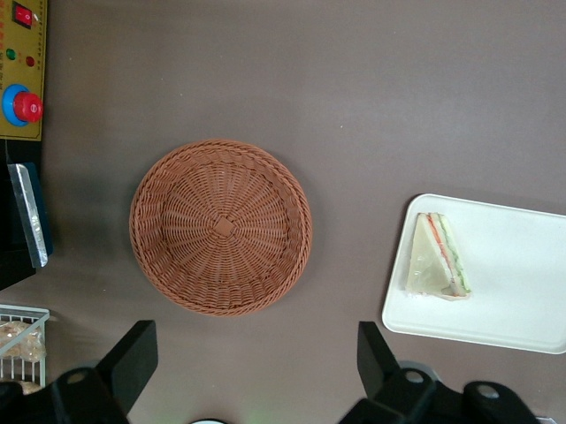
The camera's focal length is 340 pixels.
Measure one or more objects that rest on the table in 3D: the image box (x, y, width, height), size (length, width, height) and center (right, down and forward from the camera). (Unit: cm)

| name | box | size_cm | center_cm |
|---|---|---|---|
| brown wicker basket | [130, 140, 182, 176] | [28.3, 28.2, 5.9] | [-9.9, 2.7, 57.6] |

